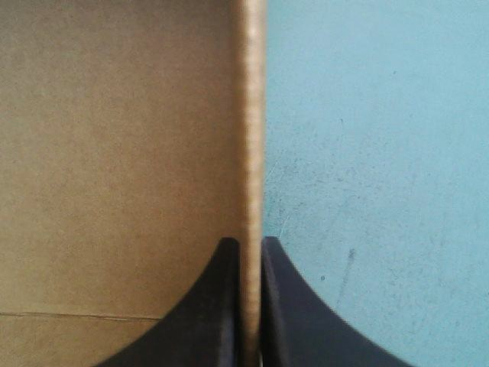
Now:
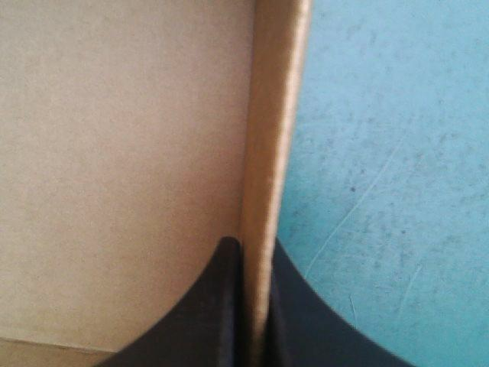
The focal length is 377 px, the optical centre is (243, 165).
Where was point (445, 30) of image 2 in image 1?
[294, 119]
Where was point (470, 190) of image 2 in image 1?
[308, 182]
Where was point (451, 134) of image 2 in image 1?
[299, 159]
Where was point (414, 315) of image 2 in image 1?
[286, 238]
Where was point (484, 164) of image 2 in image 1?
[313, 171]
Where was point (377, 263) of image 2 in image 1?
[268, 214]
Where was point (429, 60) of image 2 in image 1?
[287, 130]
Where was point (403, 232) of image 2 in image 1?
[280, 200]
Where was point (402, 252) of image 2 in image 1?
[280, 209]
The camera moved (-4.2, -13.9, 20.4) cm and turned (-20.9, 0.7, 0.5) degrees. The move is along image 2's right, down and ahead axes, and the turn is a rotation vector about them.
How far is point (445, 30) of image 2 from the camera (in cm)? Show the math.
Match in image 1: (294, 119)
Lens distortion: small
With the camera's turn undone = (294, 119) rotated by (20.9, -0.7, -0.5) degrees = (294, -35)
Disparity in x = 294 − 445 = -151 px
Pixels from centre = 294 − 243 = 51 px
Depth = (focal length × move right − pixels from centre × move ahead) ÷ disparity = (377 × (-4.2) − 51 × 20.4) ÷ (-151) = (-1583.4 − 1040.4) ÷ (-151) = -2623.8 ÷ (-151) = 17.4 cm
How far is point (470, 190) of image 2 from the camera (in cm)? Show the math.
Match in image 1: (308, 182)
Lens distortion: small
With the camera's turn undone = (308, 182) rotated by (20.9, -0.7, -0.5) degrees = (306, 40)
Disparity in x = 306 − 470 = -164 px
Pixels from centre = 306 − 243 = 63 px
Depth = (focal length × move right − pixels from centre × move ahead) ÷ disparity = (377 × (-4.2) − 63 × 20.4) ÷ (-164) = (-1583.4 − 1285.2) ÷ (-164) = -2868.6 ÷ (-164) = 17.5 cm
